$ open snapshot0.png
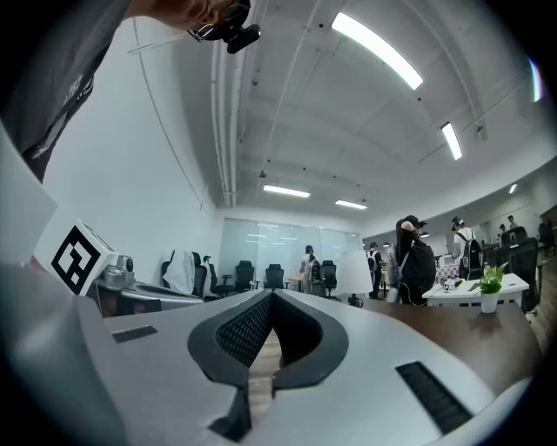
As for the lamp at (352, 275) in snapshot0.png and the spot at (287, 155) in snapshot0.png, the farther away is the spot at (287, 155) in snapshot0.png.
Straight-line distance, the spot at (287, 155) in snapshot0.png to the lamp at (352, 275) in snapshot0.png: 3.33 m.
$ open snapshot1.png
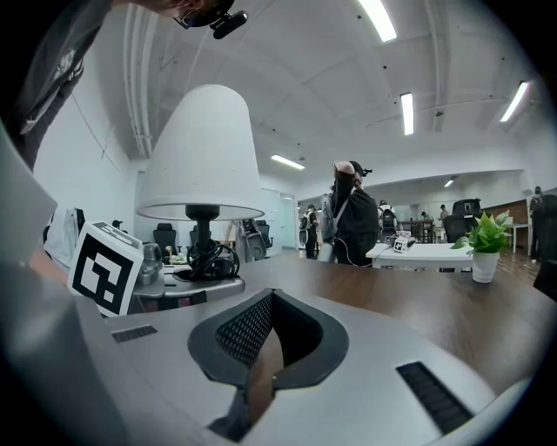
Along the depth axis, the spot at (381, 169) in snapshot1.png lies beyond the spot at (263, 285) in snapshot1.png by 2.68 m.
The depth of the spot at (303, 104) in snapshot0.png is 1.90 m.
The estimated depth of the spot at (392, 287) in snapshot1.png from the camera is 0.33 m.
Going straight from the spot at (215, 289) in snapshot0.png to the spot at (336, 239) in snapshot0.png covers 4.18 m.
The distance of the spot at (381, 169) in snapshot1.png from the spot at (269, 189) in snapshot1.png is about 3.67 m.
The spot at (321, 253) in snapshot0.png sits 4.17 m from the camera.
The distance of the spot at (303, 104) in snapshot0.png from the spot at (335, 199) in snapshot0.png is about 3.57 m.
